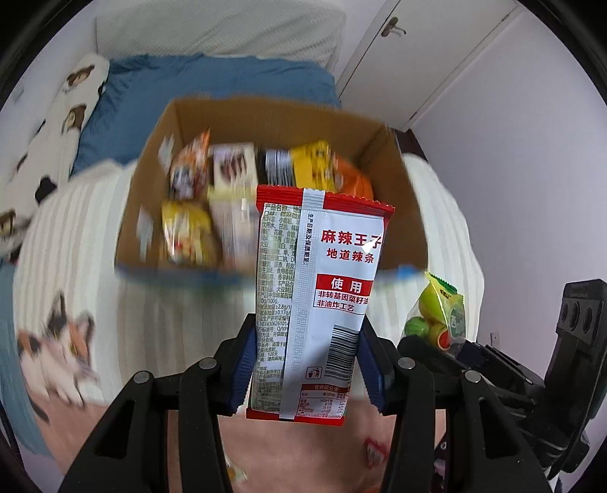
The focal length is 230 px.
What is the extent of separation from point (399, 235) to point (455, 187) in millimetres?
1604

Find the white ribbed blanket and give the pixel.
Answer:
(76,235)

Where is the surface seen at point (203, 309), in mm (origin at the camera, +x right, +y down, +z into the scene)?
(-145, 75, 311)

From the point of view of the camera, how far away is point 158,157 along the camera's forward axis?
0.745ft

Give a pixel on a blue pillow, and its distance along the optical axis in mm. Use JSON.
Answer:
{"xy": [190, 83], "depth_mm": 767}

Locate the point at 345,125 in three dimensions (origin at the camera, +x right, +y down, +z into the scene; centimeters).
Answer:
(6.4, -20.1, 31.3)

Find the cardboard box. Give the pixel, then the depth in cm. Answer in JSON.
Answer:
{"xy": [197, 125], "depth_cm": 28.3}

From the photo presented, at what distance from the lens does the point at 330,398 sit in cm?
11.5

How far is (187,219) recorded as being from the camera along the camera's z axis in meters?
0.255

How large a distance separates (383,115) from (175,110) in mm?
2014

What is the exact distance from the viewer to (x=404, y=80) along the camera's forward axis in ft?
4.241

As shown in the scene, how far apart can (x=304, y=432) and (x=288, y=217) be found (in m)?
0.379

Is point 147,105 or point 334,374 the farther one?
point 147,105

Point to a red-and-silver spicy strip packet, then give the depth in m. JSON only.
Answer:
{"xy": [323, 273], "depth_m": 0.106}

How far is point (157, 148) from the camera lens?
0.727 ft

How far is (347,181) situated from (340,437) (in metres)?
0.426

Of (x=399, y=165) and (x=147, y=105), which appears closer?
(x=399, y=165)

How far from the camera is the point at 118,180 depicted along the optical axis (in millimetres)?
295

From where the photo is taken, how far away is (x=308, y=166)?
1.046 feet

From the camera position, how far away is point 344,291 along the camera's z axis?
0.354 feet
